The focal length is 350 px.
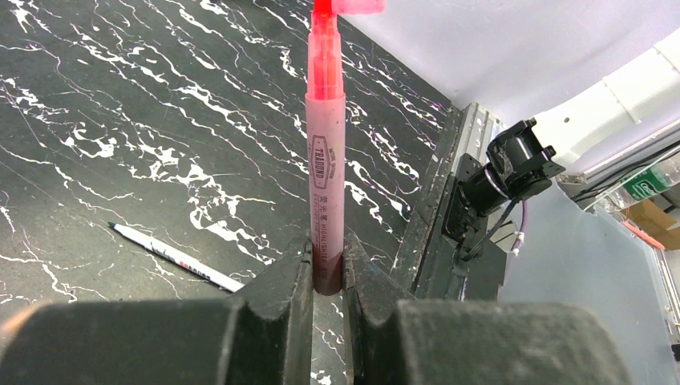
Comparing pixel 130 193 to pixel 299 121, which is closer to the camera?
pixel 130 193

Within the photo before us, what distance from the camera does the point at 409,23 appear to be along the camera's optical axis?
0.680 m

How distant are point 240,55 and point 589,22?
575mm

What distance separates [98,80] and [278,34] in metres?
0.286

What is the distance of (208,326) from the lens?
0.108 ft

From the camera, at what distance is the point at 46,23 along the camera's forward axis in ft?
1.213

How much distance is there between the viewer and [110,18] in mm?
413

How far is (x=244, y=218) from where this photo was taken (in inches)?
14.09

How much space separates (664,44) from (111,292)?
1.871 feet

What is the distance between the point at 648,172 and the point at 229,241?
80.8 cm

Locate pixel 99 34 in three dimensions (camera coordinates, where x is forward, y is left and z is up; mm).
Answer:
(393, 270, 185)

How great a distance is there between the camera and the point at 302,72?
532 mm

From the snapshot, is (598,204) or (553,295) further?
(598,204)

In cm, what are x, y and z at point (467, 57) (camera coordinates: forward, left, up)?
(68.0, -26.3, 27.3)

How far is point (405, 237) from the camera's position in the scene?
45.0 centimetres

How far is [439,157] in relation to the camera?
1.910 feet

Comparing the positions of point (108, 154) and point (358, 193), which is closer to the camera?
point (108, 154)

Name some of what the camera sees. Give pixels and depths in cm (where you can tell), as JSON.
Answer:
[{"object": "pale pink cap", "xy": [357, 5]}, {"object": "thin pink pen", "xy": [326, 160], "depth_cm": 9.9}]
